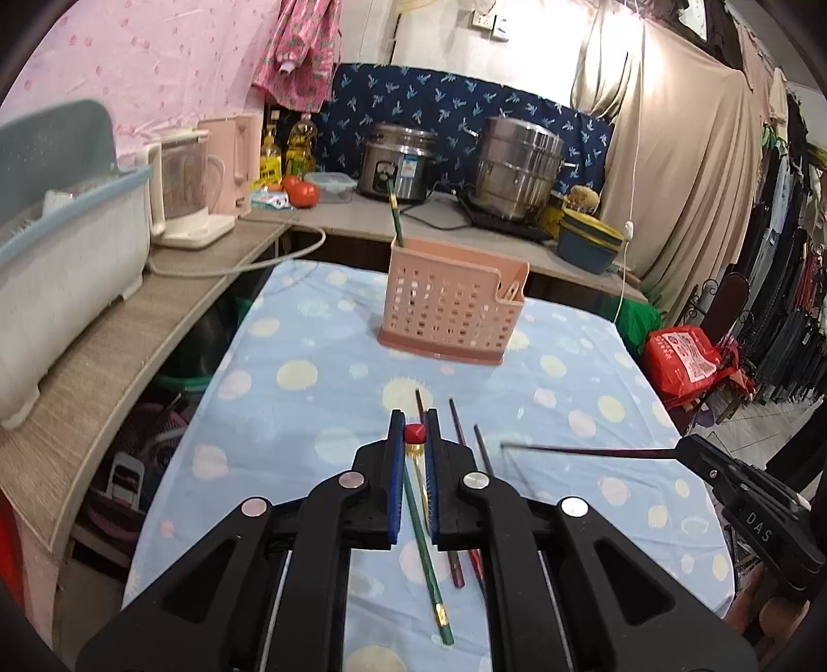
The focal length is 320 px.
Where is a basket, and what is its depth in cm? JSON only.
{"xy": [446, 304], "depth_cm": 40.9}
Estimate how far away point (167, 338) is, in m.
0.293
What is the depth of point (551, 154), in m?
0.794
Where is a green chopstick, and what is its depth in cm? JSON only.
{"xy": [432, 584], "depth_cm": 20.6}
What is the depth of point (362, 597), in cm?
19.0
